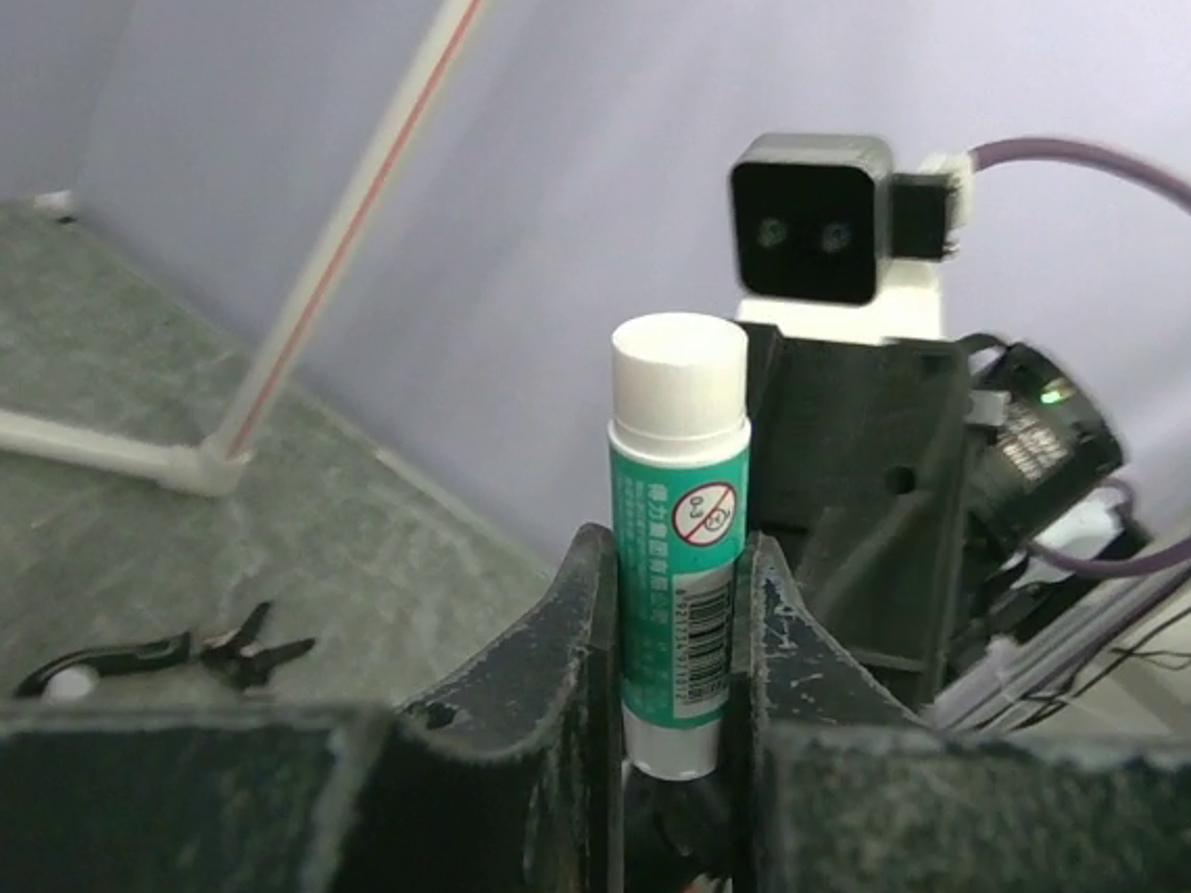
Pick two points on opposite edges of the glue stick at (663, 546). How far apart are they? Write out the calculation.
Actual size: about 1.8 cm
Endpoints: (616, 546), (743, 546)
Size in the image = 743 - 616 = 127 px
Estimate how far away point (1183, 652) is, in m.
0.87
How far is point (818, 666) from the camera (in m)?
0.09
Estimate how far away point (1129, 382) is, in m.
0.82
